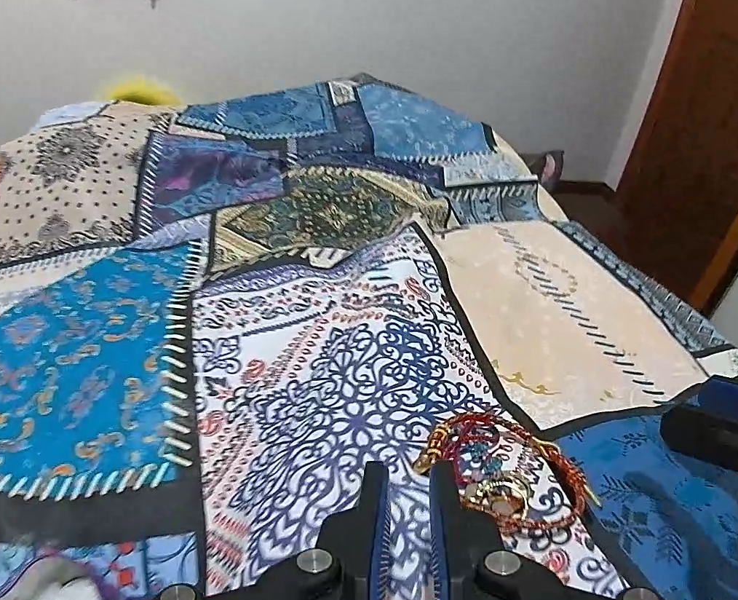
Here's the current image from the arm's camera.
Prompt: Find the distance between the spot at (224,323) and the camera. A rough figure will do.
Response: It's about 11 inches away.

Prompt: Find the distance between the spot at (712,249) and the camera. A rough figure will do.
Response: It's about 54 inches away.

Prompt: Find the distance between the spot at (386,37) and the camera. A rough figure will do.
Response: It's about 52 inches away.

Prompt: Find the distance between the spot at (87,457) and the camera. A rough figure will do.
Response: It's about 8 inches away.

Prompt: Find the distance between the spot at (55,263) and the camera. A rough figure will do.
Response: It's about 17 inches away.

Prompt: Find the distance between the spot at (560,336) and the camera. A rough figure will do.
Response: It's about 11 inches away.

